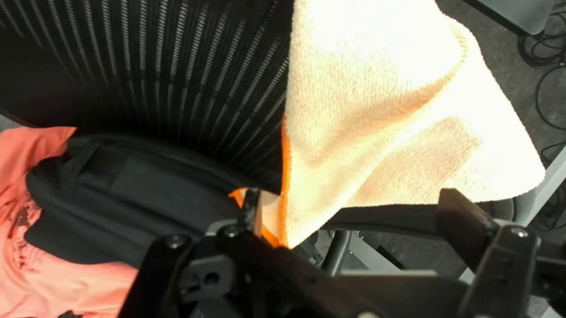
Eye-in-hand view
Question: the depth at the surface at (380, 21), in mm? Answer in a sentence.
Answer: Seen from the camera, the surface at (380, 21) lies at a depth of 151 millimetres.

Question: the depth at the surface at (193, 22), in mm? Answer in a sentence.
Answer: Seen from the camera, the surface at (193, 22) lies at a depth of 173 millimetres.

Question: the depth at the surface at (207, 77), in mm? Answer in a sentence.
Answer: Seen from the camera, the surface at (207, 77) lies at a depth of 208 millimetres.

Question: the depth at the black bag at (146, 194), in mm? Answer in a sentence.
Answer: Seen from the camera, the black bag at (146, 194) lies at a depth of 226 millimetres.

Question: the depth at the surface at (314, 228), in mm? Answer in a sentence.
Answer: Seen from the camera, the surface at (314, 228) lies at a depth of 221 millimetres.

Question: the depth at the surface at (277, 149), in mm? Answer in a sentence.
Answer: Seen from the camera, the surface at (277, 149) lies at a depth of 265 millimetres.

